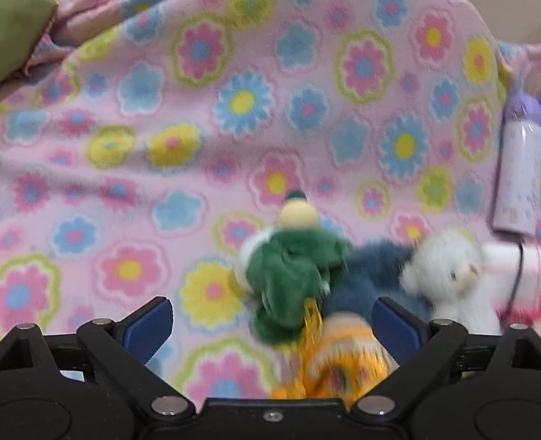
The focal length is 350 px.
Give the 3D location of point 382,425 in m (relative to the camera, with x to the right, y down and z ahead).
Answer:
(0.020, 0.038, 0.054)

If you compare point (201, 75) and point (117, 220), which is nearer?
point (117, 220)

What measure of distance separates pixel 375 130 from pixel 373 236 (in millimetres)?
119

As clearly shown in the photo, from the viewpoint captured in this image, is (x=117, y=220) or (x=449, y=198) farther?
(x=449, y=198)

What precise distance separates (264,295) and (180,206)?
0.140 meters

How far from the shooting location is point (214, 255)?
0.295m

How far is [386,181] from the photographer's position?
38.8 centimetres

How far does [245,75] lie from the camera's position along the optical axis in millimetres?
355

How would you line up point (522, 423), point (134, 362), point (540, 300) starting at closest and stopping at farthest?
point (522, 423)
point (134, 362)
point (540, 300)

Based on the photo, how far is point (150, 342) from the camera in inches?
4.56

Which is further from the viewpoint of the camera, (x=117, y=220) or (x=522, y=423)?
(x=117, y=220)

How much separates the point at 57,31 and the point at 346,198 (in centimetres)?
42.5

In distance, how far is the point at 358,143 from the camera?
1.226 ft

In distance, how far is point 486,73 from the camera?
1.142ft

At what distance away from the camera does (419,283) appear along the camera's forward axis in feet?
0.766

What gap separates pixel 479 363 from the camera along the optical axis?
8.0 cm

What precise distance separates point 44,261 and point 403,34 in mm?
422

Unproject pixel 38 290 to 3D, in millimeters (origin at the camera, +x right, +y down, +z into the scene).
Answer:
(-176, 54, 219)

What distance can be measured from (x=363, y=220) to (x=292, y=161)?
3.93 inches

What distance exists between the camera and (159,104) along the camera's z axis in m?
0.356

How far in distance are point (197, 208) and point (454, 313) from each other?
24.5cm

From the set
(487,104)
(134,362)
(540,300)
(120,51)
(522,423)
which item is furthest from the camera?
(487,104)

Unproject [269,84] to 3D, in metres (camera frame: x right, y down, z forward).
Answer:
(-0.001, -0.145, 0.356)
